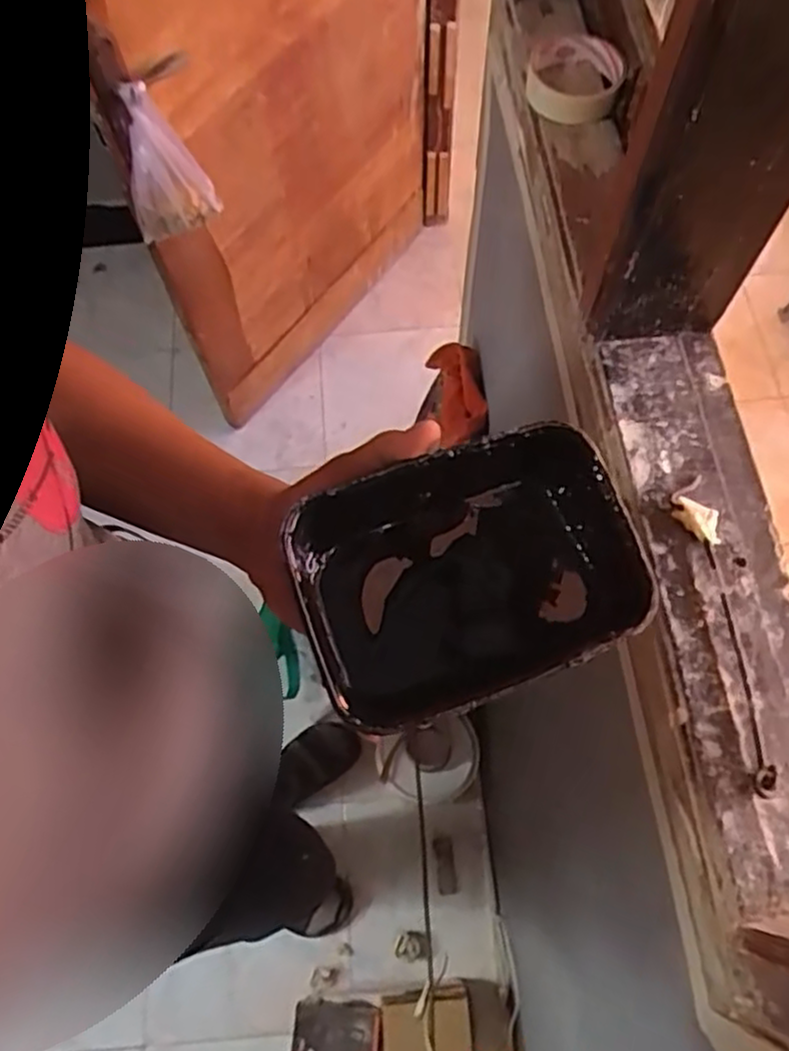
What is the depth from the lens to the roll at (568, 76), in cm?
63.6
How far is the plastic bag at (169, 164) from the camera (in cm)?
108.8
